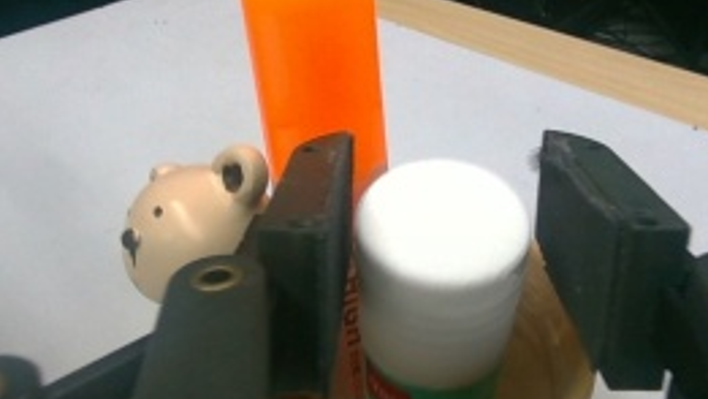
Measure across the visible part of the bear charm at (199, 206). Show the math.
Actual size ≈ 2.8 cm
Edges: (122, 257), (265, 164)
Size in pixels = √((265 − 122)² + (257 − 164)²) = 171 px
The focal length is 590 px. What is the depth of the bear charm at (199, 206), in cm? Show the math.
Distance from the camera = focal length × actual size ÷ size in pixels = 590 × 2.8 ÷ 171 = 9.7 cm
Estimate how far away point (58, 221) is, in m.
0.247
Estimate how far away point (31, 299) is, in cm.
21.2
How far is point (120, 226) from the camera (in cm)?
24.3
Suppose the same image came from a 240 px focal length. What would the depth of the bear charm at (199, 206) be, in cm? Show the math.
Distance from the camera = focal length × actual size ÷ size in pixels = 240 × 2.8 ÷ 171 = 3.9 cm
